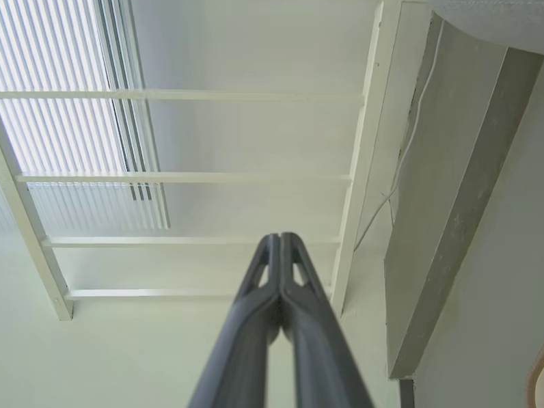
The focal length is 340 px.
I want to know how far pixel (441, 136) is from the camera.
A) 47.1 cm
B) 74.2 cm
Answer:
B
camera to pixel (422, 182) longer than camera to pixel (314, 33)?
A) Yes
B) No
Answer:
A
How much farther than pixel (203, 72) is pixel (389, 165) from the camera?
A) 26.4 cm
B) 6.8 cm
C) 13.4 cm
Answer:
A
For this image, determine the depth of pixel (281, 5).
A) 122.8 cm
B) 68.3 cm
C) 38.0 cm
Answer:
B
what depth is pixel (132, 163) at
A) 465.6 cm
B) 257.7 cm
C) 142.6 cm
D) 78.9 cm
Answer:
D
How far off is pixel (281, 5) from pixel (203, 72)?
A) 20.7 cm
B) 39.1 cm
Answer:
A
